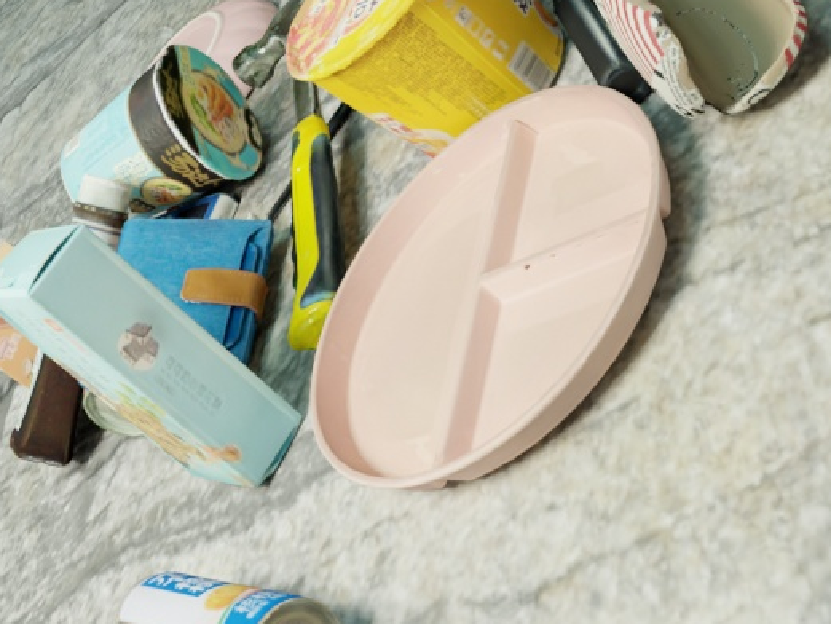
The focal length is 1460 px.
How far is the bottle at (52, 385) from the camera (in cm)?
100.5
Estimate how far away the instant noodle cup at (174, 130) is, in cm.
106.9
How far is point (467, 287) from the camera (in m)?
0.71
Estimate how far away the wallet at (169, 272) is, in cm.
92.0
